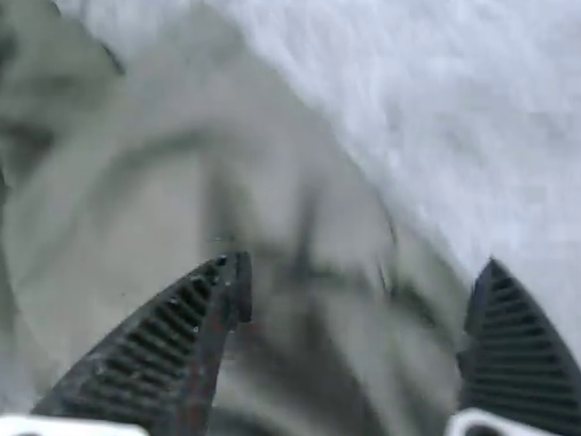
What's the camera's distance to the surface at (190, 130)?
0.17 m
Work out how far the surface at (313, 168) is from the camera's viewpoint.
0.17 m
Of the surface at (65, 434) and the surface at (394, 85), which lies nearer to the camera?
The surface at (65, 434)
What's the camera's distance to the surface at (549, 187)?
0.18 m
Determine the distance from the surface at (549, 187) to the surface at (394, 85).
0.06 m
